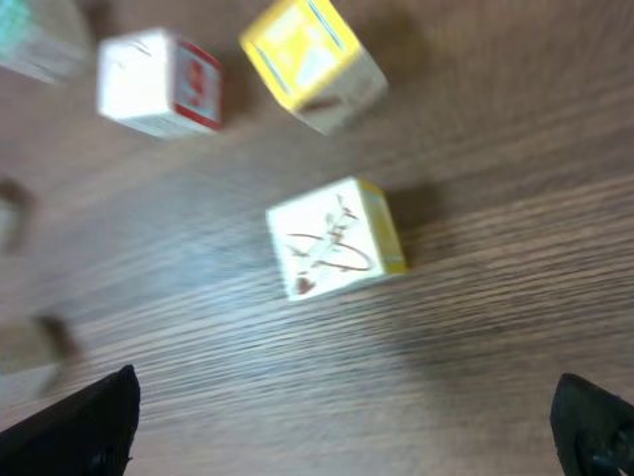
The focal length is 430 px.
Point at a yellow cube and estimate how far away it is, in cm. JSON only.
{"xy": [321, 74], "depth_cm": 12.9}
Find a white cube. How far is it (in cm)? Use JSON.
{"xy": [35, 31], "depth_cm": 18.3}
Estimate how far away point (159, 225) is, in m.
0.187
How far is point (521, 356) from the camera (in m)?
0.134
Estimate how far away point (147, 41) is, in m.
0.155
